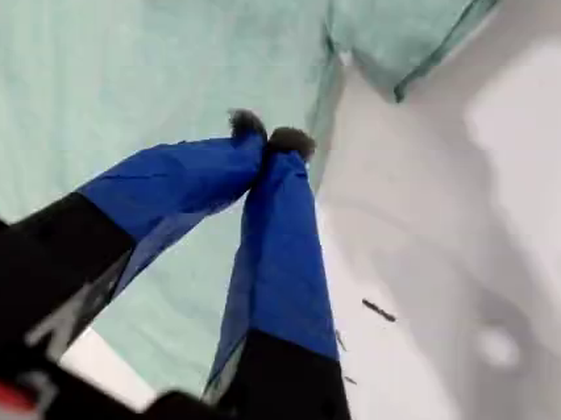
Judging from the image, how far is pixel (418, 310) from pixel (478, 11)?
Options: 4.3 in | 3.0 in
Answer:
4.3 in
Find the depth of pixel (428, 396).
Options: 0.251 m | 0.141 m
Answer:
0.251 m
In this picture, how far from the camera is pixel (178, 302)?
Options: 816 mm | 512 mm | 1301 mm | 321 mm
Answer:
321 mm
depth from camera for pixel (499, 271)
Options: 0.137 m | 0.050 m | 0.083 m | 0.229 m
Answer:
0.229 m
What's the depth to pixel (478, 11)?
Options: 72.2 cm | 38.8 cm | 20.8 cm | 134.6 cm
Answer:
20.8 cm
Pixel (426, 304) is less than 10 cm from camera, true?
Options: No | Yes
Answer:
No
